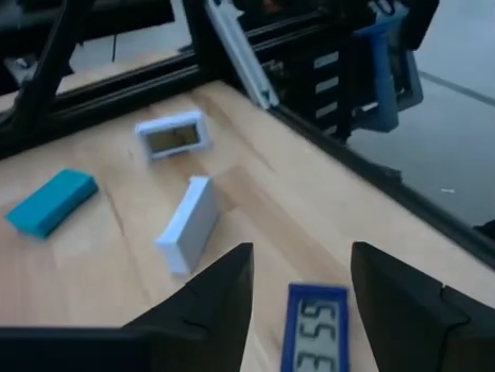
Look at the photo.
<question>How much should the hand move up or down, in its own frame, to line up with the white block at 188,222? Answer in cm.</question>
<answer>Down 3.6 centimetres</answer>
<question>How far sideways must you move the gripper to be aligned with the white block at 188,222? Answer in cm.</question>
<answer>Left 6.5 centimetres</answer>
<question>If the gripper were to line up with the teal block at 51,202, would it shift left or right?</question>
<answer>Left</answer>
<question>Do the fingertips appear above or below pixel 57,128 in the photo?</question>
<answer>Below</answer>
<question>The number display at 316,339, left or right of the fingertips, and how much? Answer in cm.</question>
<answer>Right 1.1 centimetres</answer>
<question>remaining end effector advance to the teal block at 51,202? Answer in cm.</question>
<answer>Roughly 15.6 centimetres</answer>
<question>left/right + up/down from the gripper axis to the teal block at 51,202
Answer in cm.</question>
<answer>Left 18.8 centimetres; down 4.3 centimetres</answer>
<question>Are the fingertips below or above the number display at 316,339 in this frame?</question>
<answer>Above</answer>
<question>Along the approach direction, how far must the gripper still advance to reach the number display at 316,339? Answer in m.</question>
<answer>Roughly 0.045 metres</answer>
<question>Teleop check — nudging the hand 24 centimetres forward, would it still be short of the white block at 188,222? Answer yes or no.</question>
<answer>No</answer>
